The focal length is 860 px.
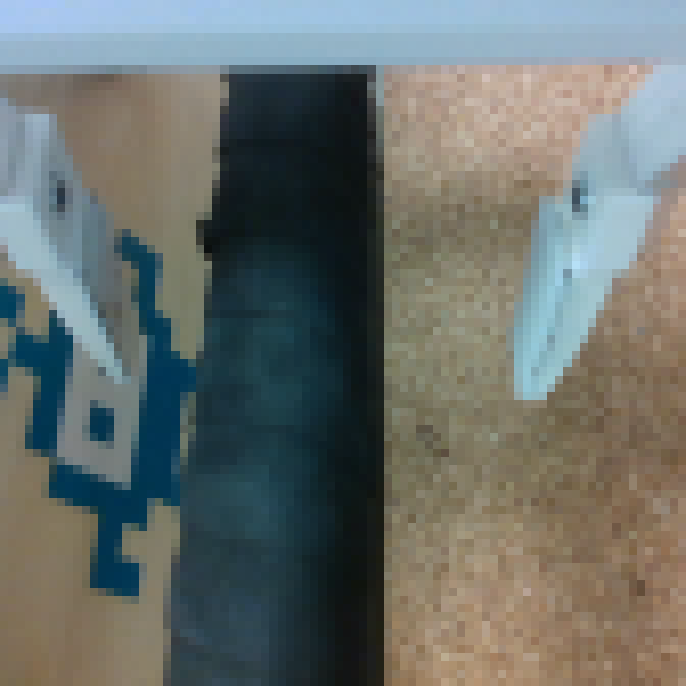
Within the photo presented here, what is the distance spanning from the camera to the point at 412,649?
268 millimetres

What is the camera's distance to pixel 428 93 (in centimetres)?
35.2

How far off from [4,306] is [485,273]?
176 millimetres

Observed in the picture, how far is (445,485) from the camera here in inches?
11.23

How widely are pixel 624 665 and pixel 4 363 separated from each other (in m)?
0.182

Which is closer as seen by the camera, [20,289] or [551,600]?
[20,289]

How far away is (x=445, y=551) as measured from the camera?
277 mm

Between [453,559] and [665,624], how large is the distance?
6.5 cm

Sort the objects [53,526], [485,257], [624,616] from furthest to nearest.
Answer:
[485,257] → [624,616] → [53,526]

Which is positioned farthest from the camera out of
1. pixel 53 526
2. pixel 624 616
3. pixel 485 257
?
pixel 485 257

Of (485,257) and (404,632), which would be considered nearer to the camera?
(404,632)

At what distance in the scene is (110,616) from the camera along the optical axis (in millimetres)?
194

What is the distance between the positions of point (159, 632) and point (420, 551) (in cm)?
10.1

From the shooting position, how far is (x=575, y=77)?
32.9 cm

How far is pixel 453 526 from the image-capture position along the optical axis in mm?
279

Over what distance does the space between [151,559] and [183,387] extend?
4.5 cm

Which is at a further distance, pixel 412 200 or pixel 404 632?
pixel 412 200

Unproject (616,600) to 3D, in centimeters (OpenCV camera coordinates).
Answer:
(7.7, 7.4, 25.0)

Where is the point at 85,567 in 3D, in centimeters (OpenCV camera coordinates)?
(-5.9, 5.0, 19.2)

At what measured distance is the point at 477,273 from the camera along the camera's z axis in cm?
31.1

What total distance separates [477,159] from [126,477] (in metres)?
0.190

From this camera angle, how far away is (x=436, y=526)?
11.06 inches

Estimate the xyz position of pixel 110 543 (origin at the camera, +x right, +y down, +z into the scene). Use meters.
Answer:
(-0.055, 0.046, 0.199)
